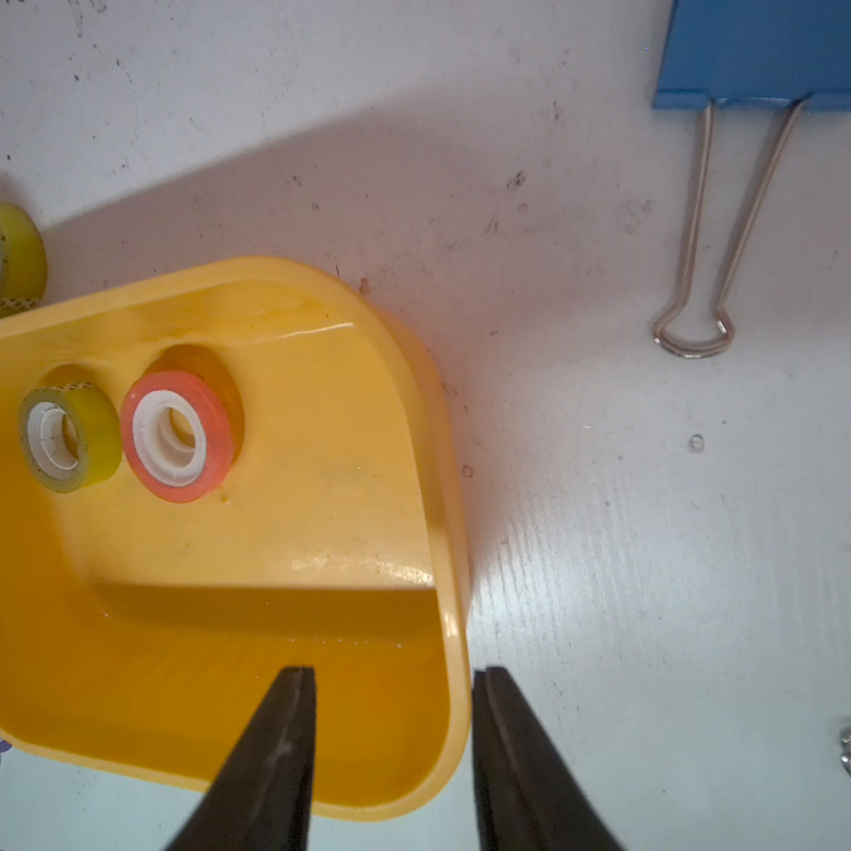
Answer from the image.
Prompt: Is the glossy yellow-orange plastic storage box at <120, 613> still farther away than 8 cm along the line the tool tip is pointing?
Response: Yes

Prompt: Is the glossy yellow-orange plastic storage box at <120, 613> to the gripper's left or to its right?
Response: left

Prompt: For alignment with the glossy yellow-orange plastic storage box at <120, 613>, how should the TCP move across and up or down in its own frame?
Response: Left 16.0 cm, down 11.7 cm

